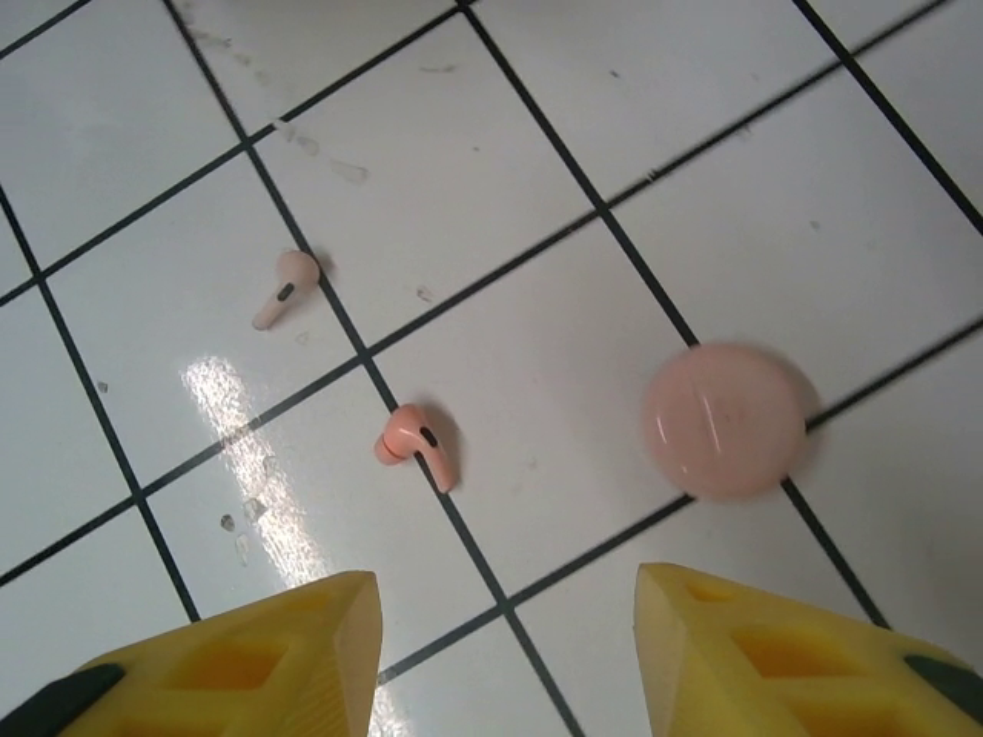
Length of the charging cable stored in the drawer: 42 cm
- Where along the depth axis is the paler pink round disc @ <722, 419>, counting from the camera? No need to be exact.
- Approximately 18 cm
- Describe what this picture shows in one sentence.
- Two pinkish wireless earbuds and a rounded pink object lie on a white tiled floor, with yellow gripper fingers at the bottom edge.
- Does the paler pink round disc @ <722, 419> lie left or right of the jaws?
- Right
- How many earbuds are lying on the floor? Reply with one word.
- Two
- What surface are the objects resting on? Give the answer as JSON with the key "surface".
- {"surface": "white tiled floor with dark grout lines"}
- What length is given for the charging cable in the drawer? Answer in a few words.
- 42 cm
